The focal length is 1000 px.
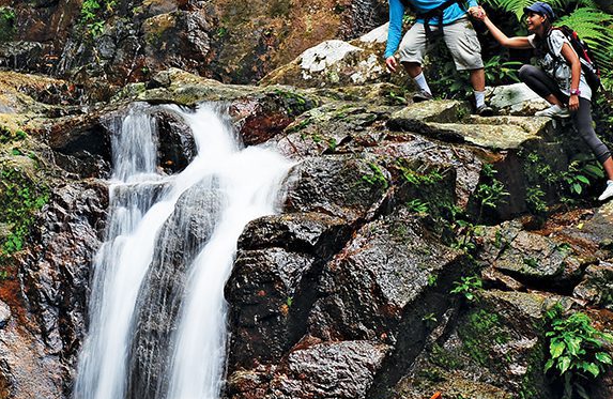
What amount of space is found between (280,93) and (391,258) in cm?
285

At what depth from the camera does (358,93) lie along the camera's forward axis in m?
9.70

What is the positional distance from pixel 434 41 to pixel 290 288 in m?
3.89

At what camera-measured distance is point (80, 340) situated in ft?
23.8

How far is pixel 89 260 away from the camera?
757cm

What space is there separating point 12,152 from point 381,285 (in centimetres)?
342

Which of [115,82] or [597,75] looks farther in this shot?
[115,82]

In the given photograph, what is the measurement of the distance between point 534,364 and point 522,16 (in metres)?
4.94

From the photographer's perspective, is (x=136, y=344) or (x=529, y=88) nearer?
(x=136, y=344)

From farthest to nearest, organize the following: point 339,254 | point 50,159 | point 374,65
1. point 374,65
2. point 50,159
3. point 339,254

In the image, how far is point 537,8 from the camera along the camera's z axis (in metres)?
9.07

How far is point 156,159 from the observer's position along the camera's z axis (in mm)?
8661

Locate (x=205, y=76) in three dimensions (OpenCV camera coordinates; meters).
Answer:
(-1.16, -1.43, 11.46)

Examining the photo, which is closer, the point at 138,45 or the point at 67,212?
the point at 67,212

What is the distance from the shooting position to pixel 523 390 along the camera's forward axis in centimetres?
647

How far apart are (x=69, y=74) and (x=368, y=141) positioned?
5.26 metres

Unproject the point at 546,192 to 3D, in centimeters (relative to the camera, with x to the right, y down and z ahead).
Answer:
(196, -7, 860)

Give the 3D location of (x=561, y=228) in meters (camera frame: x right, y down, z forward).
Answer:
(1.98, 0.22, 8.23)

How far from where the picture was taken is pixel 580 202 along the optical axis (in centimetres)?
888

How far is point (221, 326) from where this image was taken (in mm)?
6756

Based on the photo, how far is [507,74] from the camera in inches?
403

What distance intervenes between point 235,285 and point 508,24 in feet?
18.4

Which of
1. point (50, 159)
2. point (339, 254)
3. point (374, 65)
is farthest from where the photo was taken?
point (374, 65)
